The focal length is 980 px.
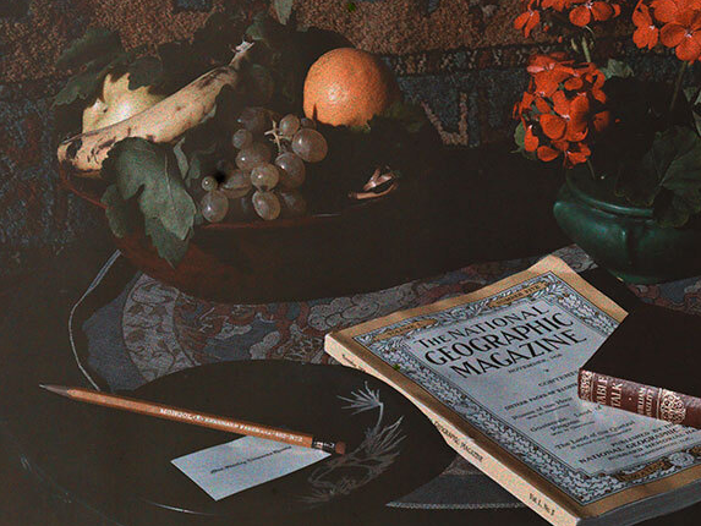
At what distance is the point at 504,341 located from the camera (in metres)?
0.78

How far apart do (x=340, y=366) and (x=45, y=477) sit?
0.22 meters

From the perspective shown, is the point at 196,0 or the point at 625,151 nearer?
the point at 625,151

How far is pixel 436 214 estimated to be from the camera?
3.09ft

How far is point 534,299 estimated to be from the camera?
83 centimetres

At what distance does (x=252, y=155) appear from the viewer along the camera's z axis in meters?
0.81

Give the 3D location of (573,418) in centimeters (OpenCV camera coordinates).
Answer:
(16, 11, 69)

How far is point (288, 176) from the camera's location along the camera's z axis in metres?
0.82

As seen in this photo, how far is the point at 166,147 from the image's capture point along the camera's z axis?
2.75ft

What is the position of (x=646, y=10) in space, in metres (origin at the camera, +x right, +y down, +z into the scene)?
(0.25, -0.22, 0.82)

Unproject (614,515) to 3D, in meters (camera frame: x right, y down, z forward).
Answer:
(0.16, 0.16, 0.61)

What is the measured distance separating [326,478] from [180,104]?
0.38 meters

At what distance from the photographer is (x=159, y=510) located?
644mm

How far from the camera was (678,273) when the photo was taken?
0.86 m

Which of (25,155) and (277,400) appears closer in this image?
(277,400)

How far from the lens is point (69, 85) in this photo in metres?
0.93

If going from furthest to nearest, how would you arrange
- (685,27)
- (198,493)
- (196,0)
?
(196,0), (685,27), (198,493)

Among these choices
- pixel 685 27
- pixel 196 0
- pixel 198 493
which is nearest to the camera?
pixel 198 493

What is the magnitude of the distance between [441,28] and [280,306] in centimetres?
64

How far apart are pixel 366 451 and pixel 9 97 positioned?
0.93m

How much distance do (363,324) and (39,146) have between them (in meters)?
0.79

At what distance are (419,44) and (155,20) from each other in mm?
367

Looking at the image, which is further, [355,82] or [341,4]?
[341,4]
